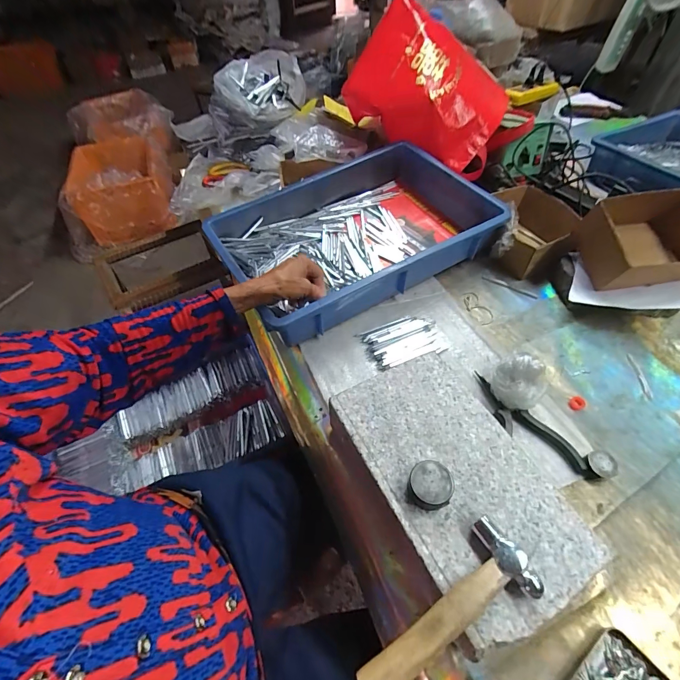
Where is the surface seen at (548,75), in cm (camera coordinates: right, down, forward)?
(58.2, -73.9, 100.4)

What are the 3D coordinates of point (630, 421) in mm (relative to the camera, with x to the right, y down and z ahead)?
(363, 102, 449)

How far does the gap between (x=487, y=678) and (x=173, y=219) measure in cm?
187.7

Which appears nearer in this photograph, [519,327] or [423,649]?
[423,649]

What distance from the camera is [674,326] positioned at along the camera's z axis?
1.735 ft

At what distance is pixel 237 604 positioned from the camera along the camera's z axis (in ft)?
1.07

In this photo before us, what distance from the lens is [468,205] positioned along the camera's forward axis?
64.5 centimetres

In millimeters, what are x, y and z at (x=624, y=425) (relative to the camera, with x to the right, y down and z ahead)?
(352, 106, 445)

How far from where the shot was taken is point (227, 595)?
327 mm

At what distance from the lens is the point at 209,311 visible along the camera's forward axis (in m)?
0.42

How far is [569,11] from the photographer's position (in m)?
1.18

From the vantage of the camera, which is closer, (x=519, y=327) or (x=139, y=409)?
(x=519, y=327)

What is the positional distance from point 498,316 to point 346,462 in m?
0.32

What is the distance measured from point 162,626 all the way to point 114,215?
1836mm

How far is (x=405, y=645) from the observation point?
0.831ft

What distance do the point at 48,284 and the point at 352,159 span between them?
197.4 cm

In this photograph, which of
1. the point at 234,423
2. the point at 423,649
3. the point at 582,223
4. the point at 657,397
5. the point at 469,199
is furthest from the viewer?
the point at 234,423

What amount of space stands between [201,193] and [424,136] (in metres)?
0.51

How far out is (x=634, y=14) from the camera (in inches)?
45.86

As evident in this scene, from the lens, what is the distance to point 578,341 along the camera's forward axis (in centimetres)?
52.5

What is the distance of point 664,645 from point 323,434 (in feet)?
1.22

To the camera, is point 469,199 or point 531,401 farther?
point 469,199

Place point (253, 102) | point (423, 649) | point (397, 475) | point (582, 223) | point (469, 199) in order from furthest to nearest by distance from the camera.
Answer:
point (253, 102) > point (469, 199) > point (582, 223) > point (397, 475) > point (423, 649)
